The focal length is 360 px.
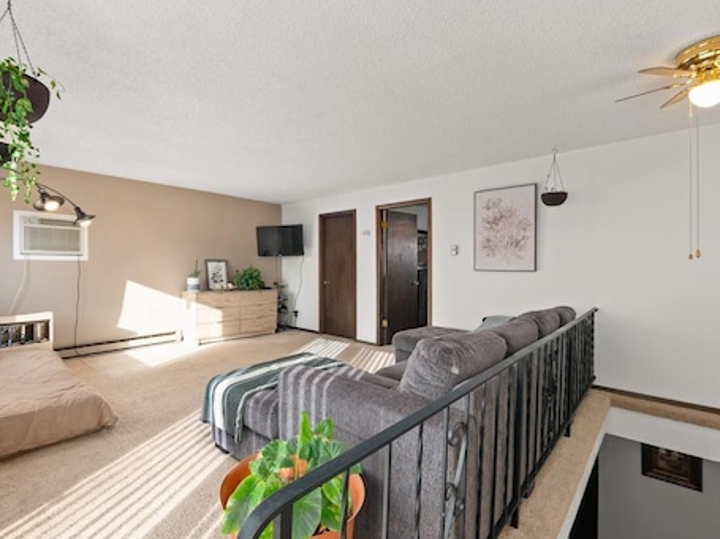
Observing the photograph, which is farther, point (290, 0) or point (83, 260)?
point (83, 260)

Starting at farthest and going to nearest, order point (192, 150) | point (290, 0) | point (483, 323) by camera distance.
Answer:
point (483, 323)
point (192, 150)
point (290, 0)

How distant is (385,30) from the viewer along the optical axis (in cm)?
173

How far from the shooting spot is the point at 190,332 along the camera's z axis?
4.94m

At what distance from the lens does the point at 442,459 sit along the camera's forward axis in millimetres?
1259

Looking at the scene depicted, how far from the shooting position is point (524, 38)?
1897 mm

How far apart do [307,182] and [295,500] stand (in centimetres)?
449

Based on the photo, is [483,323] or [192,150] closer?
[192,150]

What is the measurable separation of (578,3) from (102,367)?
4.85 metres

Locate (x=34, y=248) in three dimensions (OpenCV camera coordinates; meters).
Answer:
(-3.79, -0.24, 3.65)

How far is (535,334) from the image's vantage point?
2.23 meters

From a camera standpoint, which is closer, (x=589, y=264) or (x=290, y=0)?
(x=290, y=0)

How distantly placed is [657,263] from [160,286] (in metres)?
5.51

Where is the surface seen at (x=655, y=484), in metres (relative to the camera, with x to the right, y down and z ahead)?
(2.57, 1.93, 3.72)

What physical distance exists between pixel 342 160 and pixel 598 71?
217 centimetres

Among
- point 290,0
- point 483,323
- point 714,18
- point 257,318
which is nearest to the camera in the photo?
point 290,0

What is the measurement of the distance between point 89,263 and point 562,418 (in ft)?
16.6

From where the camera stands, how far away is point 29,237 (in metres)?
3.61

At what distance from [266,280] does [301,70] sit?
473 cm

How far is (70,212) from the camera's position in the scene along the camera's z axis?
393cm

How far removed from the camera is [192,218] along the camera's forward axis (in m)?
5.19

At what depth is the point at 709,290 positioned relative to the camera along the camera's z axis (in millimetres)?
3266

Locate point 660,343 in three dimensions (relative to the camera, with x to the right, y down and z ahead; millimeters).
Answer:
(2438, 617, 3451)
